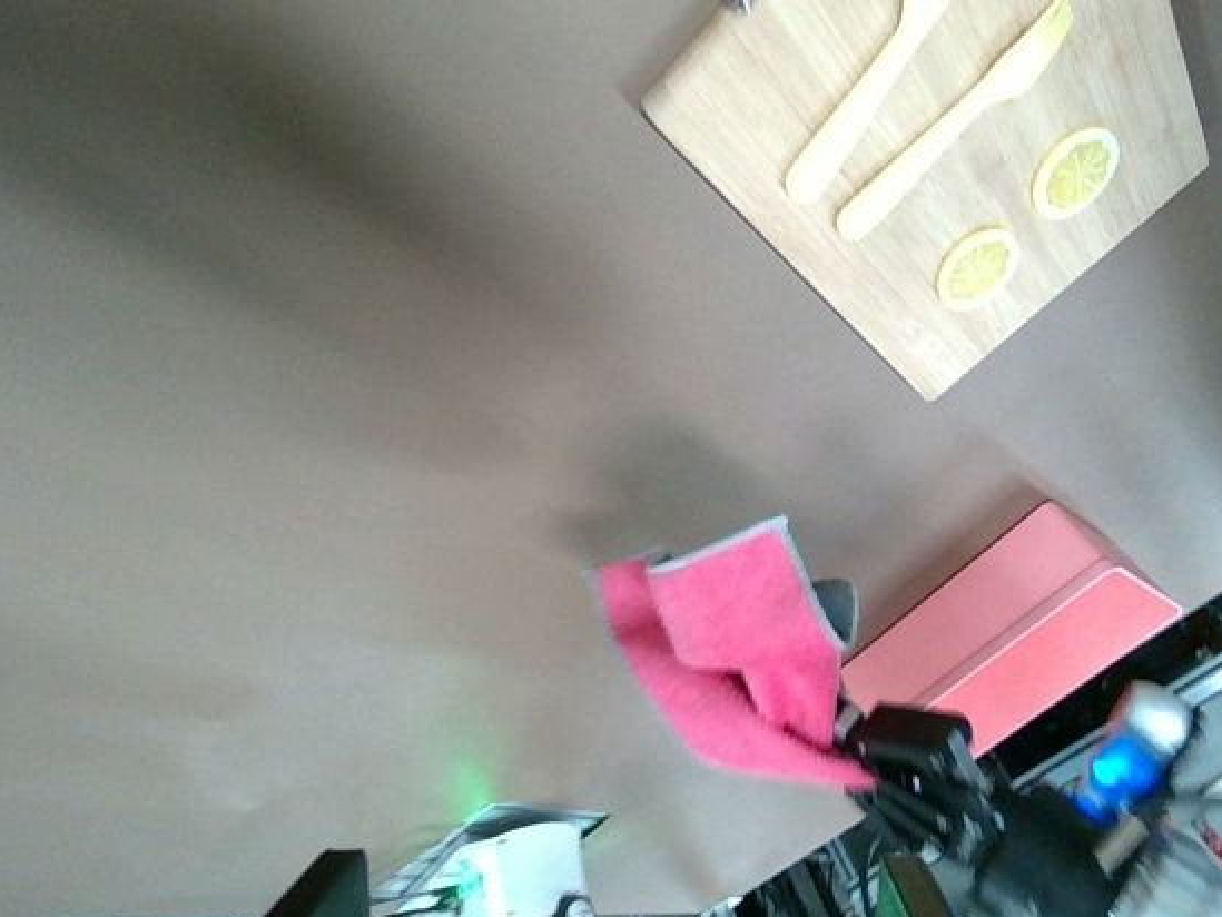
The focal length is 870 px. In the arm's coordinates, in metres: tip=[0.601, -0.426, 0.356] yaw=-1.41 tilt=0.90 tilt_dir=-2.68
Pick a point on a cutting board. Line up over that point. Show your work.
Cutting board: at (742, 101)
Where the gripper would land: (354, 57)
Error right in the image: about 0.176 m
Error up in the image: about -0.046 m
Image right, in the arm's axes = (cos(yaw), sin(yaw)) = (cos(-1.41), sin(-1.41)) = (0.160, -0.987)
Image up, in the arm's axes = (-sin(yaw), cos(yaw)) = (0.987, 0.160)
Move = error right * image right + error up * image up = 0.176 * (0.160, -0.987) + (-0.046) * (0.987, 0.160) = (-0.017, -0.181) m
Target = tip + move = (0.601, -0.426) + (-0.017, -0.181) = (0.584, -0.607) m
Length of the move = sqrt((-0.017)^2 + (-0.181)^2) = 0.182 m
Lined up to begin with (within 0.02 m)? 0.182 >= 0.02, so no
